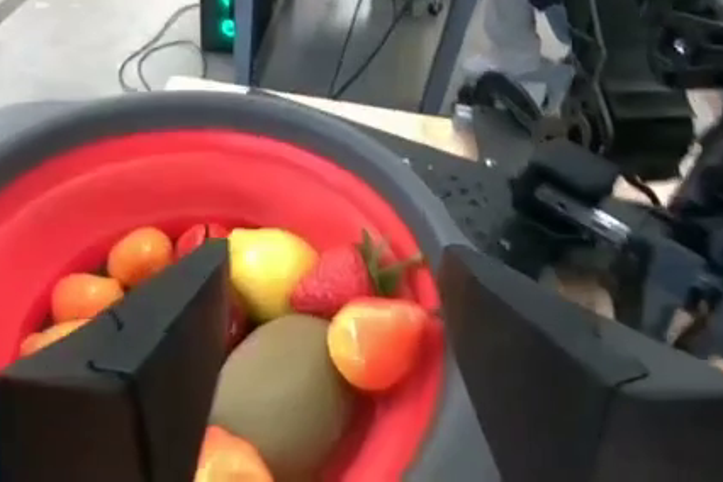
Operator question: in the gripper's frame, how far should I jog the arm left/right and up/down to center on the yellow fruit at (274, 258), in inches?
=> Shift 0.7in to the left and 2.1in down.
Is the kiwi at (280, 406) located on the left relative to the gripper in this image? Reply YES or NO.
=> YES
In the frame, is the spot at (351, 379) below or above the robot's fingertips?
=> The spot at (351, 379) appears below the robot's fingertips in the frame.
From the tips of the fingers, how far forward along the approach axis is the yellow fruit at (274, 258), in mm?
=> That'd be 109mm.
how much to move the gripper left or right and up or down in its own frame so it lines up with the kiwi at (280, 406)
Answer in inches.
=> Move 0.5in to the left and 2.9in down.
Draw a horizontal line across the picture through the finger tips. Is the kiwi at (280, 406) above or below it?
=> The kiwi at (280, 406) appears below the finger tips in the picture.
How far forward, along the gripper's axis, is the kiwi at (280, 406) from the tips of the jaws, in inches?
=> Estimated 1.8in.
